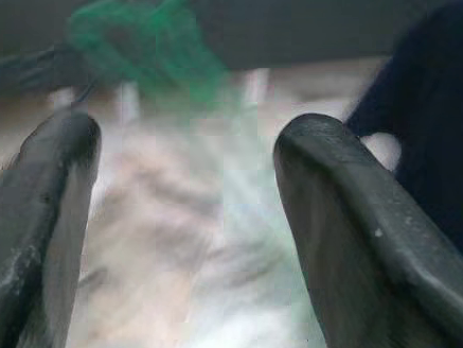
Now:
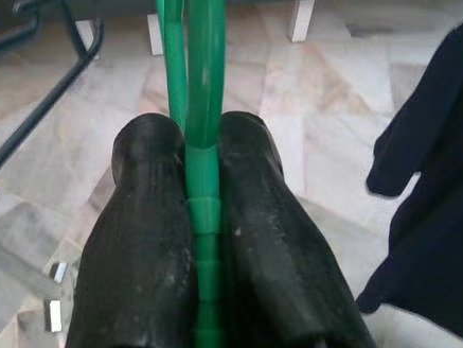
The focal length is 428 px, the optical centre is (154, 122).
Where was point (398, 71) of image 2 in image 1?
hidden
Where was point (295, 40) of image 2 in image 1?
[253, 103]
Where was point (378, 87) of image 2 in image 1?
hidden
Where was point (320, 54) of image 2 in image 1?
[276, 115]
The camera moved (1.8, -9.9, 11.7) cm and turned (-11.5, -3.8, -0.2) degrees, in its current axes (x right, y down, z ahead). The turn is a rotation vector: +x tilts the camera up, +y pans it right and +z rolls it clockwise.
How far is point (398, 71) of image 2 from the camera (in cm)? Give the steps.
Match in image 1: hidden, so can't triangulate
Estimated depth ~ 109.9 cm
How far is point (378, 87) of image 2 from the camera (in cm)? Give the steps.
Match in image 1: hidden, so can't triangulate
Estimated depth ~ 107.1 cm
